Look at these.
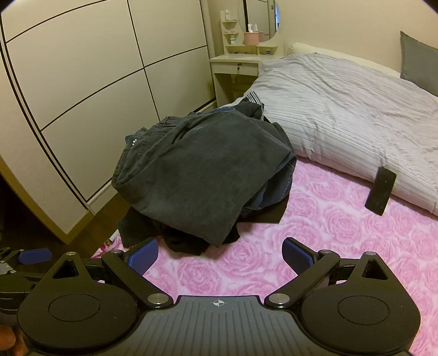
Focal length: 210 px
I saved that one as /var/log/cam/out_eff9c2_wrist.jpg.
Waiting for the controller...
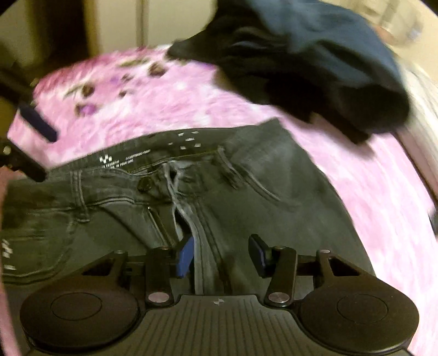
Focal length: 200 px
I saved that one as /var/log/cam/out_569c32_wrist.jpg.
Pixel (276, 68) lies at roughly 290 mm from the camera.
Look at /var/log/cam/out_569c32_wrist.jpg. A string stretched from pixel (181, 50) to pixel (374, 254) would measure 486 mm.
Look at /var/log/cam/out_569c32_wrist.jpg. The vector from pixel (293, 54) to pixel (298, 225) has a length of 290 mm.
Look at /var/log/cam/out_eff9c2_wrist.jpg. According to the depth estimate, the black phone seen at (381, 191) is 515 mm from the camera.
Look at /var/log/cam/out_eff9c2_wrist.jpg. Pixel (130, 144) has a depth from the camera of 486 mm.
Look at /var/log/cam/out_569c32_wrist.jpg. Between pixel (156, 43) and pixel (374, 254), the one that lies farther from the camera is pixel (156, 43).
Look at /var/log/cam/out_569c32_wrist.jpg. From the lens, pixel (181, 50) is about 352 mm away.
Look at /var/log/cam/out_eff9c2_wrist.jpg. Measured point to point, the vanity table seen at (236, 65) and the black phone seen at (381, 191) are 1540 mm apart.
